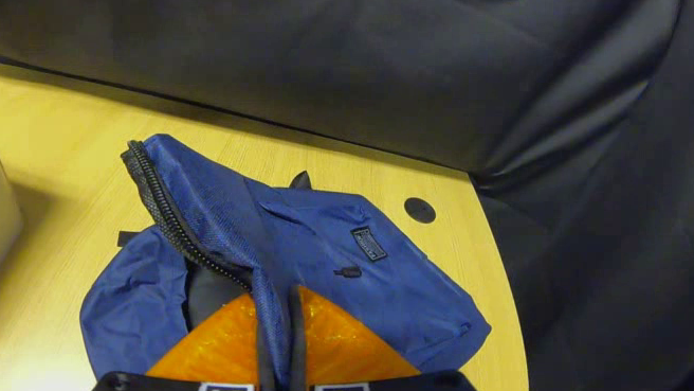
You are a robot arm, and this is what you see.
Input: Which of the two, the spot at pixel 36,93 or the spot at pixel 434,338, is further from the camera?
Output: The spot at pixel 36,93
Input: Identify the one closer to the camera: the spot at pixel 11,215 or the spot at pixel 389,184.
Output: The spot at pixel 11,215
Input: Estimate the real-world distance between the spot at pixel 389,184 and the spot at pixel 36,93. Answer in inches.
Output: 26.8 inches
